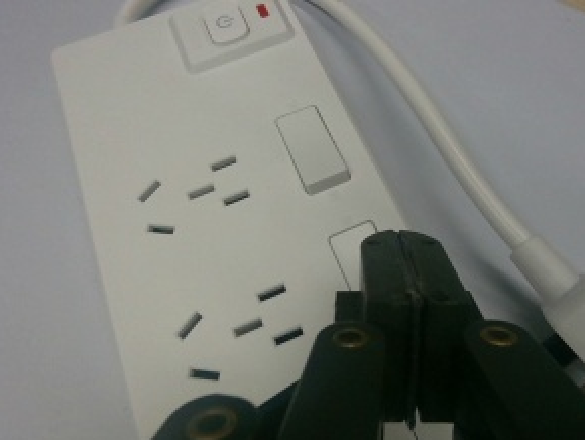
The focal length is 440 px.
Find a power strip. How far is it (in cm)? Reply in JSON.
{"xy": [235, 194], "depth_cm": 13.0}
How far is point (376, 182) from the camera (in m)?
0.13
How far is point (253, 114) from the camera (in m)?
0.14
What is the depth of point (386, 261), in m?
0.09
